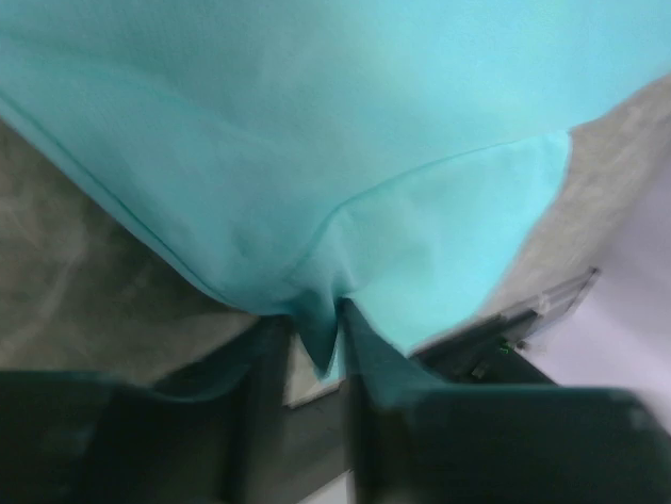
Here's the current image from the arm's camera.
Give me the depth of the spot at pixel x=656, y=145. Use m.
0.379 m
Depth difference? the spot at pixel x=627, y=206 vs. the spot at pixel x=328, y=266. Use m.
0.315 m
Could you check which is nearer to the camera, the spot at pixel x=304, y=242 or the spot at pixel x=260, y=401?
The spot at pixel x=260, y=401
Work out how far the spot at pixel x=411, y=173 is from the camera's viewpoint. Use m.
0.146 m
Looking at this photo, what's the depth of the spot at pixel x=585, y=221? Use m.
0.365 m
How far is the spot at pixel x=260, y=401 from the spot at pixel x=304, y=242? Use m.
0.051 m
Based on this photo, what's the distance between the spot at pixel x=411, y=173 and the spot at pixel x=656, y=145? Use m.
0.361 m
